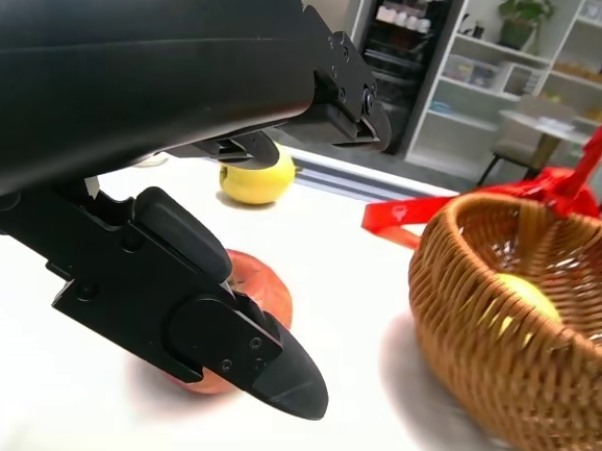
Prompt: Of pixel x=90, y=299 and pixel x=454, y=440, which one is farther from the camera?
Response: Pixel x=454, y=440

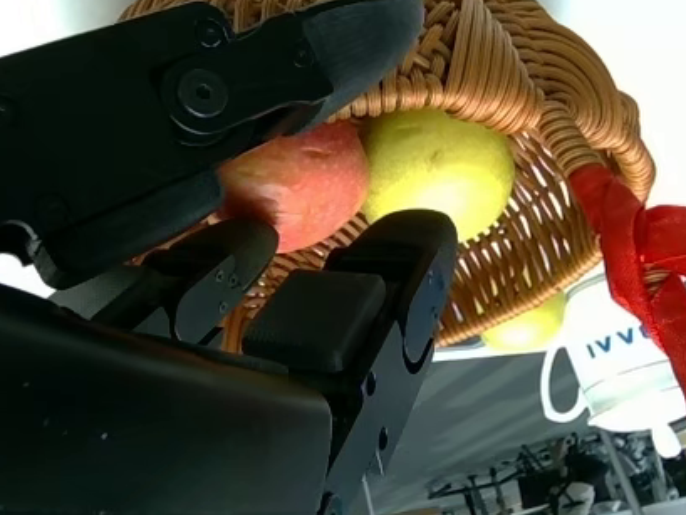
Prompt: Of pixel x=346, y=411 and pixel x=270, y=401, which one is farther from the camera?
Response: Pixel x=346, y=411

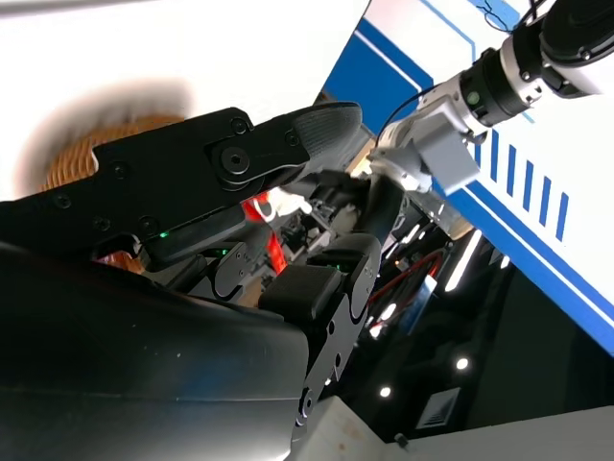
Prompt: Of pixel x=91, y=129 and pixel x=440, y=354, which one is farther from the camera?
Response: Pixel x=440, y=354

